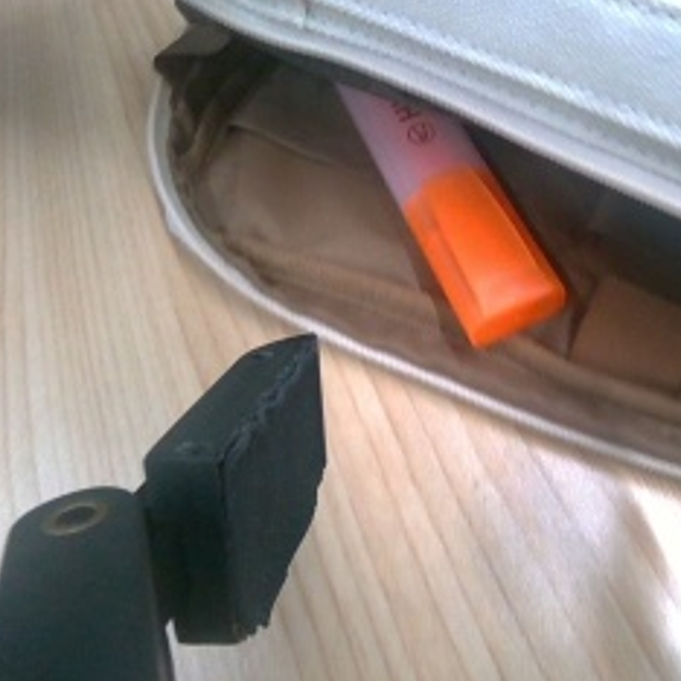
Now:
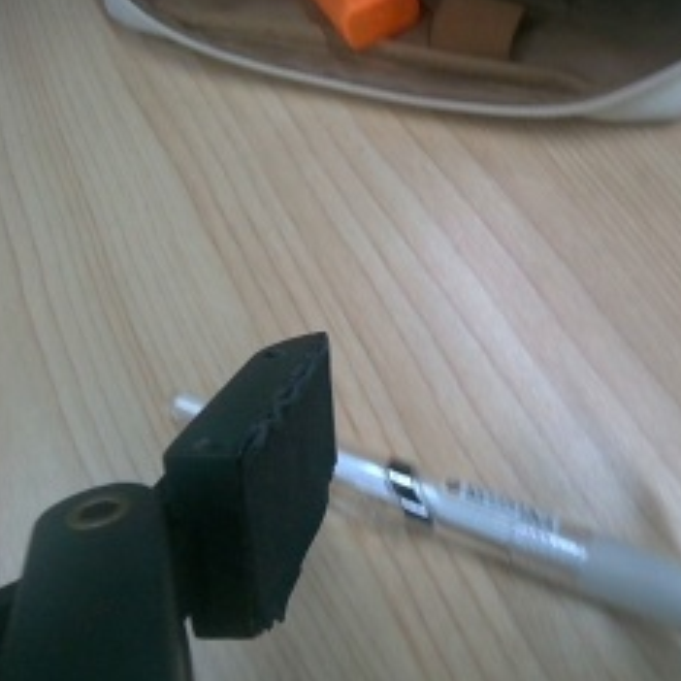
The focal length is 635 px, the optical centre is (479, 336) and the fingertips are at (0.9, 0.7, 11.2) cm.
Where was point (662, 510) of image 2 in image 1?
out of view
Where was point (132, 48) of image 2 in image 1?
[195, 279]
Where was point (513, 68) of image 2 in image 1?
out of view
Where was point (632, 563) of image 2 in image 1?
out of view
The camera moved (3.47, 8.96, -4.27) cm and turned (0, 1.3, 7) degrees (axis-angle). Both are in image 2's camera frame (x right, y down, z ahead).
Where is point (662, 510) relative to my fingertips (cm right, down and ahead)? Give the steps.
In image 1: out of view, so can't triangulate
Depth ≈ 13.3 cm
Right of the camera = (x − centre x) × depth / focal length = (662 − 479) × 13.3 / 635 = 3.8 cm
Down from the camera = (y − centre y) × depth / focal length = (510 − 336) × 13.3 / 635 = 3.6 cm
Offset = (right, down, depth) − fingertips = (3.8, 3.6, 13.3) − (0.9, 0.7, 11.2) = (2.9, 2.9, 2.1) cm
Would closing now pinch that exact spot? no
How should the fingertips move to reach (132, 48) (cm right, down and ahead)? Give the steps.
In image 1: (195, 279)
Lens distortion: small
Corrected for the turn = (195, 279) rotated by (0, -1.3, -7) degrees = (173, 315)
Parallax in y = 315 − 48 = 267 px
Pixels from centre = 315 − 336 = -21 px
Depth = (focal length × move down − pixels from centre × move ahead) / parallax = (635 × 8.96 − (-21) × (-4.27)) / 267 = (5689.6 − 89.67) / 267 = 5599.93 / 267 = 21.0 cm
Right of the camera ≈ -11.6 cm
Down from the camera ≈ -9.7 cm
Offset = (right, down, depth) − fingertips = (-11.6, -9.7, 21.0) − (0.9, 0.7, 11.2) = (-12.5, -10.4, 9.8) cm
Would closing now pinch that exact spot? no
